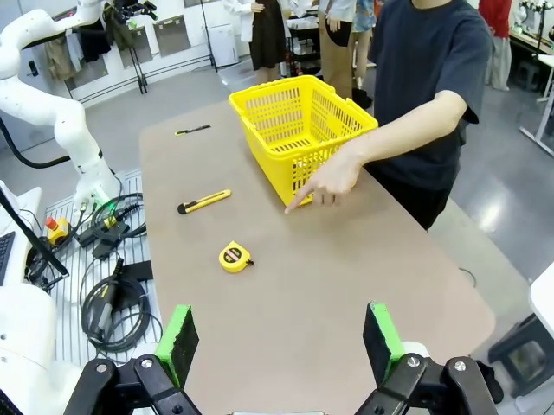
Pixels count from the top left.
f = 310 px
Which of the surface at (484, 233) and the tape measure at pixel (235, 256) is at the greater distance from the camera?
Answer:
surface at (484, 233)
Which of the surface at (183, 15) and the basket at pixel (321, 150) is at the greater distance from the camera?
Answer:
surface at (183, 15)
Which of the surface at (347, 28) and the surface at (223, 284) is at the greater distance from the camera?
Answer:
surface at (347, 28)
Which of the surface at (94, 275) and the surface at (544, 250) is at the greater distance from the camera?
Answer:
surface at (544, 250)
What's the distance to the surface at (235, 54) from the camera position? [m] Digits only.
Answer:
3.5
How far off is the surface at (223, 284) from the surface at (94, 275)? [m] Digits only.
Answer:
0.5
